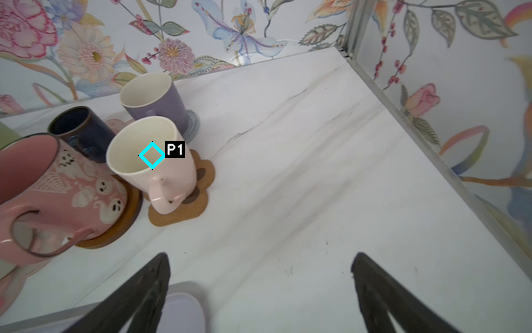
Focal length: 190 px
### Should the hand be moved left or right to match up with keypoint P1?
Left.

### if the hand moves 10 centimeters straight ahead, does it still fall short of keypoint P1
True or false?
True.

